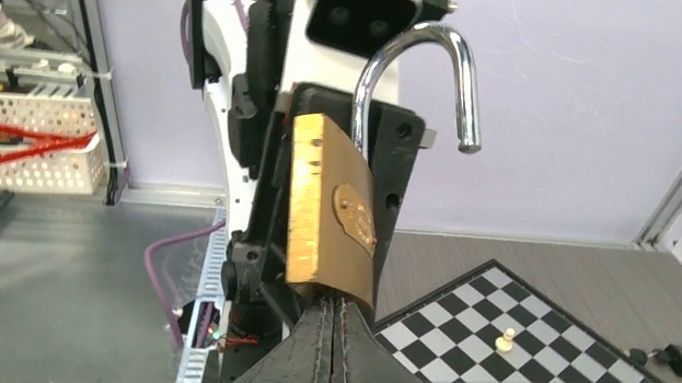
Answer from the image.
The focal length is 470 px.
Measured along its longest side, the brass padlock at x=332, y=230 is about 0.048 m.
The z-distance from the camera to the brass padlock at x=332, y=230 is 0.137 m.
